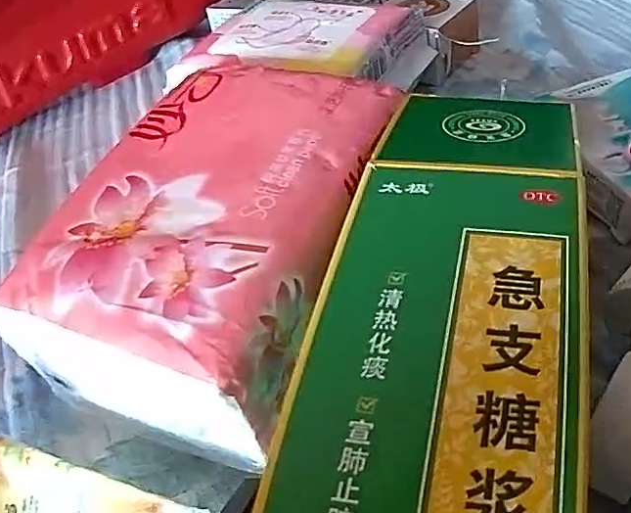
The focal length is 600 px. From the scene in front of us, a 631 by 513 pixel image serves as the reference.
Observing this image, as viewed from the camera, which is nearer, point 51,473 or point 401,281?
point 401,281

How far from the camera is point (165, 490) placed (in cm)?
15.4

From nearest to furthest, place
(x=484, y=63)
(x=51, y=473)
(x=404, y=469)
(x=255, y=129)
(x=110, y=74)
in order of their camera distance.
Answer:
(x=404, y=469)
(x=51, y=473)
(x=255, y=129)
(x=484, y=63)
(x=110, y=74)

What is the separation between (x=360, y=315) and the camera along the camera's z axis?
11.7 cm

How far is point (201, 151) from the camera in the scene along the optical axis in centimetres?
17.0

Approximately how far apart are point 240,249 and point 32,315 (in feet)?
0.187

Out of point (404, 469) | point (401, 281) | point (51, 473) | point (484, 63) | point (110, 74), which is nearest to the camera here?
point (404, 469)

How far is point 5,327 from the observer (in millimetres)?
150

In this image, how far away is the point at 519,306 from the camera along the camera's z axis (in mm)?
109

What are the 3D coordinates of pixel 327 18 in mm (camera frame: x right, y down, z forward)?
(1, -96, 232)

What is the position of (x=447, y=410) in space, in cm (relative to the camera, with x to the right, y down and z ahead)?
(2.2, 2.6, 9.8)

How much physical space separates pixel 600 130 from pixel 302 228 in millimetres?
121

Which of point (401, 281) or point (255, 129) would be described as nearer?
point (401, 281)

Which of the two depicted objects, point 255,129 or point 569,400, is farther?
point 255,129

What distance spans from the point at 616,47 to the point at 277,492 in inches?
10.93

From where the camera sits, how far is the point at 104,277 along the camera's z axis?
143mm

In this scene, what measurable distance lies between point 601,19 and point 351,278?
26.6cm

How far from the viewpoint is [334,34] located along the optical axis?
221mm

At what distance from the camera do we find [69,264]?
0.149m

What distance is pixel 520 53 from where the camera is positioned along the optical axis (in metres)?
0.268

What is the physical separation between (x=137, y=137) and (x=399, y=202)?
93 millimetres

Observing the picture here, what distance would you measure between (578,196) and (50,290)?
0.429 ft

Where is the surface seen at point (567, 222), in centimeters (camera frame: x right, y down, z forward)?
(5.4, -0.8, 12.2)
